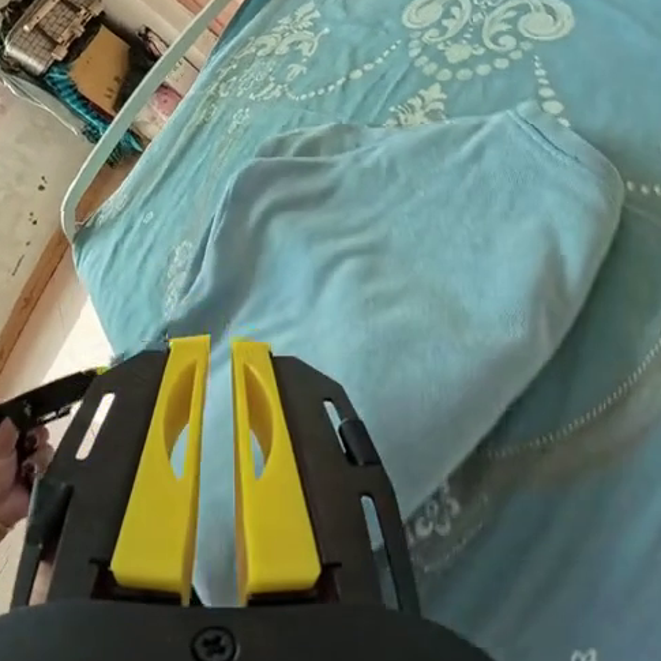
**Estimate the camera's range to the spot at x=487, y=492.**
About 26.0 cm.

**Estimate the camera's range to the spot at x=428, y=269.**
About 33.0 cm.

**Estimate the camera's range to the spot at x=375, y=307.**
About 33.5 cm.

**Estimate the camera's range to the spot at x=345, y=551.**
About 6.4 cm.

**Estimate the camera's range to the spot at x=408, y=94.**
About 43.7 cm.

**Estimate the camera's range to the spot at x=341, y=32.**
About 57.0 cm.

